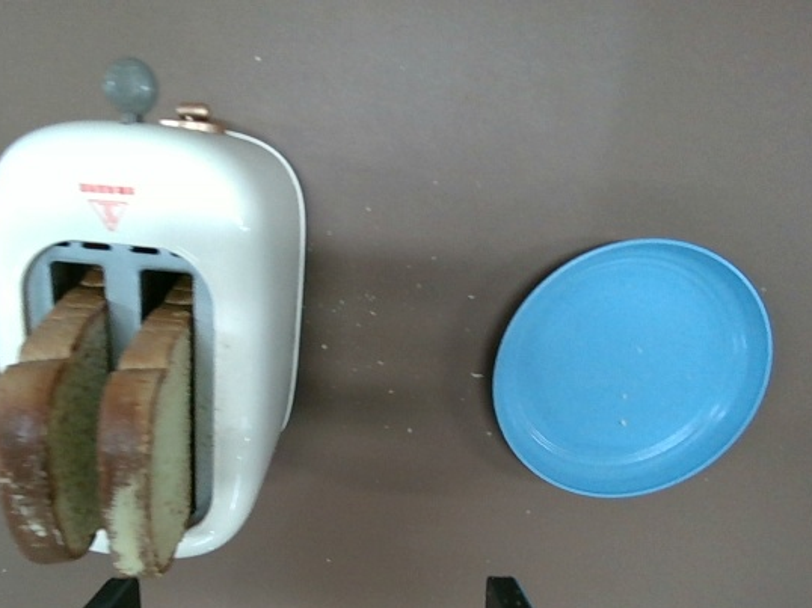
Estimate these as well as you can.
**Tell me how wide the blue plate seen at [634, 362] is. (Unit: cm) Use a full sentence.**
The estimated width of the blue plate seen at [634, 362] is 19.8 cm.

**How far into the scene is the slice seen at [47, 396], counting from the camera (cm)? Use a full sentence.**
The depth of the slice seen at [47, 396] is 21.9 cm.

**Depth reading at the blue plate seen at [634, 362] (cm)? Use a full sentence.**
Along the camera's viewing axis, the blue plate seen at [634, 362] is 43.6 cm out.

